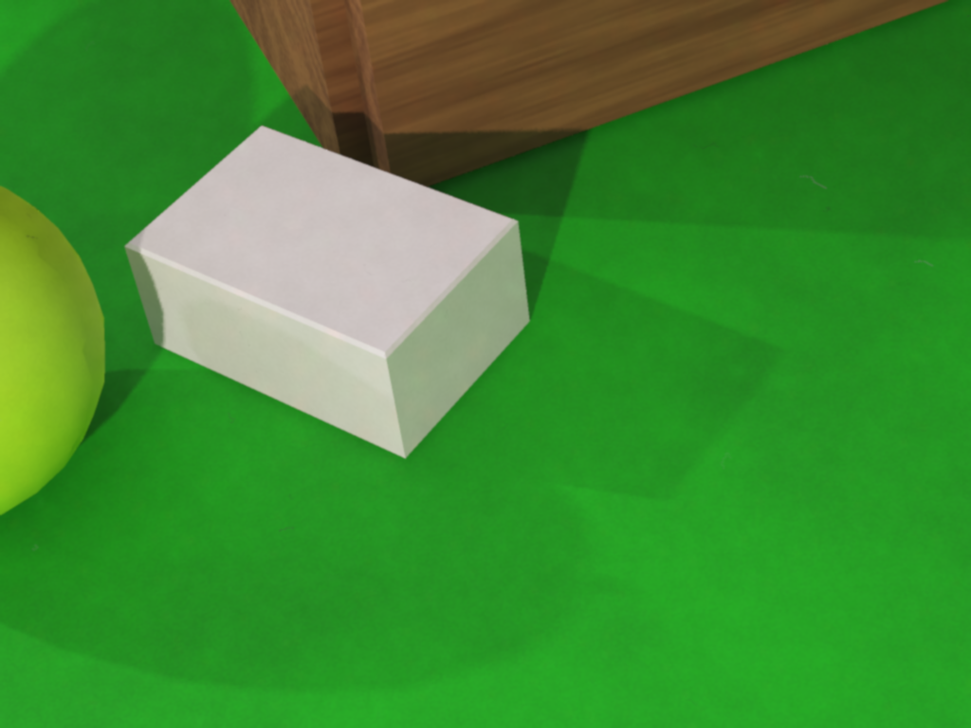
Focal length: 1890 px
The segment joining the surface at [357, 20] and the box located at [333, 286] has a length of 6.9 cm.
The photo places the surface at [274, 45] at a depth of 48.5 cm.
The box located at [333, 286] lies at roughly 38.9 cm from the camera.
Between the surface at [205, 153] and the surface at [224, 249], the more distant from the lens is the surface at [205, 153].
Measured from the camera, the closer of the surface at [403, 142] and the surface at [96, 681] is the surface at [96, 681].
The surface at [274, 45] lies at a distance from the surface at [403, 142] of about 6.3 cm.
